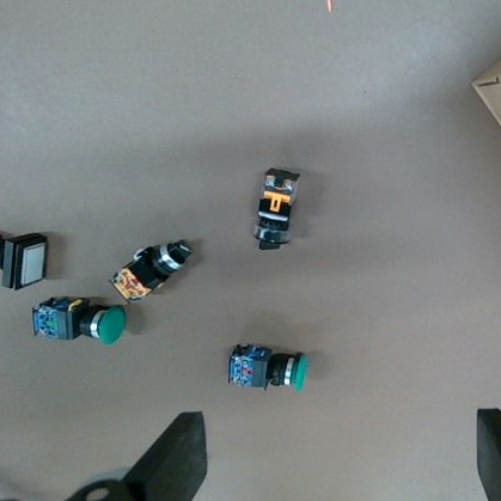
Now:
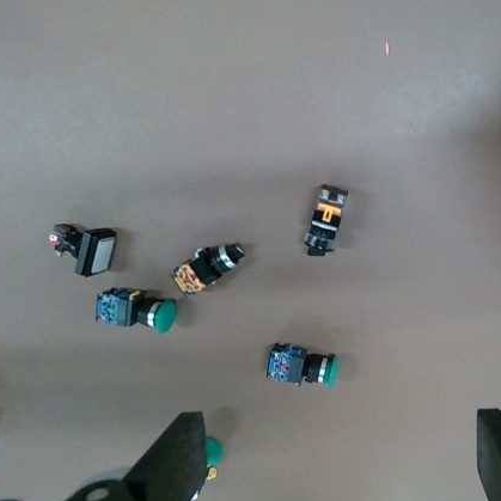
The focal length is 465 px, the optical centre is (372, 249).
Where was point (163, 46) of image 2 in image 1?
[68, 18]
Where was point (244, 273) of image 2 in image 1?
[193, 272]
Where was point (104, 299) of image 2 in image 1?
[41, 312]
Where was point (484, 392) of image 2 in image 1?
[470, 384]
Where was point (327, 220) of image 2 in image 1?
[275, 210]
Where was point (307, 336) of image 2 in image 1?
[271, 335]
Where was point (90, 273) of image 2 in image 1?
[20, 285]
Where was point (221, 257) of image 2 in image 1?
[163, 258]
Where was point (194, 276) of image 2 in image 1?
[136, 281]
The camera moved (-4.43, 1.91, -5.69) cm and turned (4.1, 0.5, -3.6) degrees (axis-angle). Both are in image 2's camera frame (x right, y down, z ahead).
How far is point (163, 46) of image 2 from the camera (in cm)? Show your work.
Match in image 1: (68, 18)
Lens distortion: small
With the camera's turn undone = (68, 18) rotated by (-4.1, -0.5, 3.6) degrees = (86, 39)
Parallax in x = 86 - 163 = -77 px
Pixels from centre = 86 - 372 = -286 px
Depth = (focal length × move right - pixels from centre × move ahead) / parallax = (465 × (-4.43) - (-286) × (-5.69)) / (-77) = (-2059.95 - 1627.34) / (-77) = -3687.29 / (-77) = 47.9 cm
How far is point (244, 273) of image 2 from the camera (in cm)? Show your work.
Match in image 1: (193, 272)
Lens distortion: small
With the camera's turn undone = (193, 272) rotated by (-4.1, -0.5, 3.6) degrees = (185, 294)
Parallax in x = 185 - 244 = -59 px
Pixels from centre = 185 - 372 = -187 px
Depth = (focal length × move right - pixels from centre × move ahead) / parallax = (465 × (-4.43) - (-187) × (-5.69)) / (-59) = (-2059.95 - 1064.03) / (-59) = -3123.98 / (-59) = 52.9 cm
